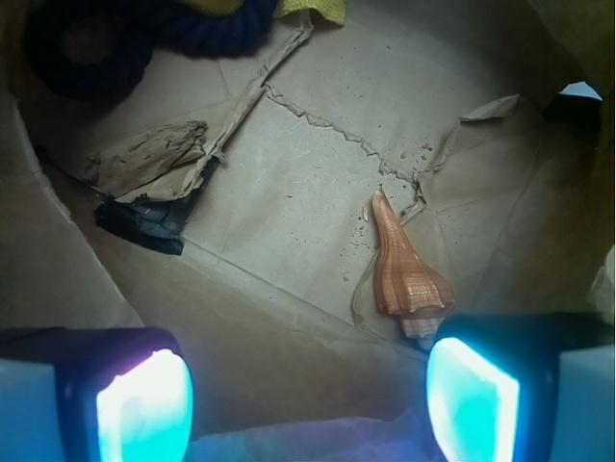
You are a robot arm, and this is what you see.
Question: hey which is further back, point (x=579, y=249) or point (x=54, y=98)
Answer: point (x=54, y=98)

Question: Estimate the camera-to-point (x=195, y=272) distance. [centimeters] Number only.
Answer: 16.1

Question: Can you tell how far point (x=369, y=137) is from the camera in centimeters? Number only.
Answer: 16.5

